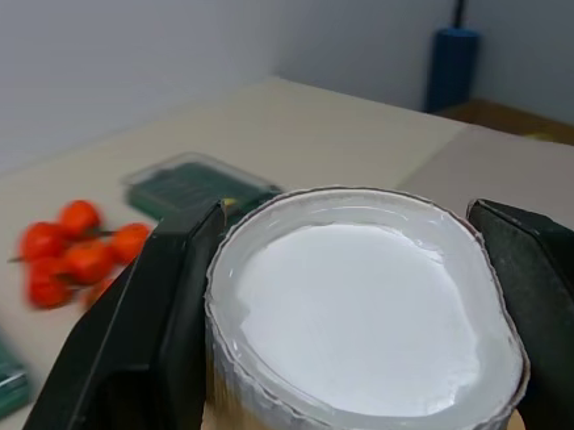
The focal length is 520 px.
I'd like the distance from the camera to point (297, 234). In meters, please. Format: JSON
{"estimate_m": 0.095}
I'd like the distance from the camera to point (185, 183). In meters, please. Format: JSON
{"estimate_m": 0.573}
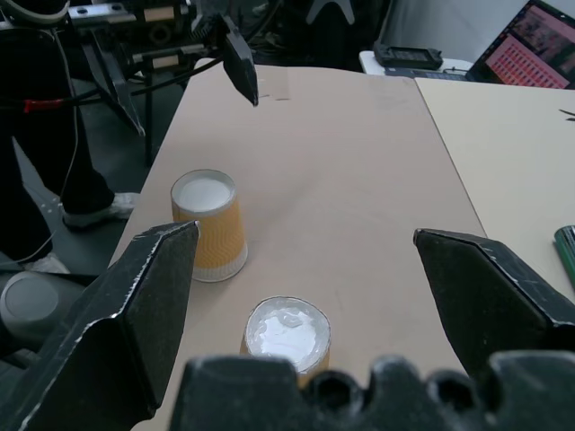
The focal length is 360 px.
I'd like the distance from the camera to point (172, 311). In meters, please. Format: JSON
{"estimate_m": 0.077}
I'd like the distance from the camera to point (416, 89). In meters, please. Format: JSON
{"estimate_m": 0.640}
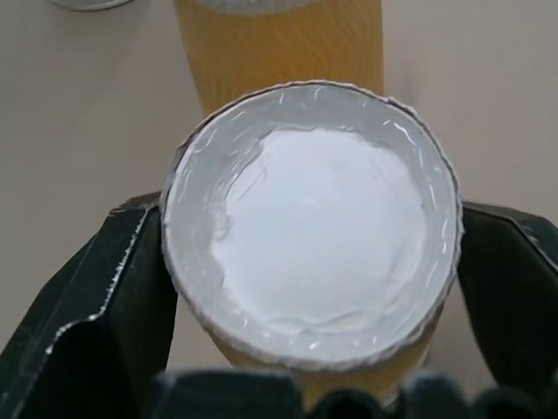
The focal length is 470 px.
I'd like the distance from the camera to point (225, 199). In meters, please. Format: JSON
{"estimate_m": 0.079}
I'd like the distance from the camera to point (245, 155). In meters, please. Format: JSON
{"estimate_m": 0.082}
